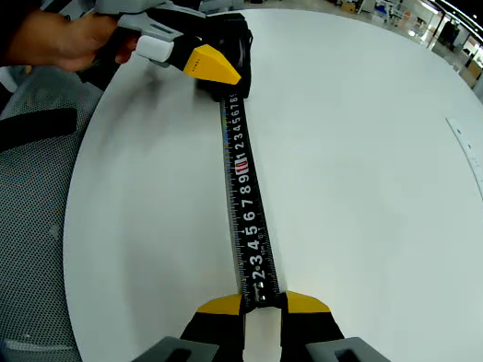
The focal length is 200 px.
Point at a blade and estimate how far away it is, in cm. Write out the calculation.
Position in the image: (241, 202)
Opposite edges: (229, 203), (260, 199)
Apparent size = sqrt((260 - 229)**2 + (203 - 199)**2) = 31 px
Physical size ~ 2.1 cm
Depth = focal length * physical size / apparent size = 200 * 2.1 / 31 = 13.5 cm
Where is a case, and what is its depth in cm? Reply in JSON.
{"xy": [228, 46], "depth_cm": 14.1}
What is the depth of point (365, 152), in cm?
16.3
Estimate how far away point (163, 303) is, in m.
0.119
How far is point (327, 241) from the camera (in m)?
0.137
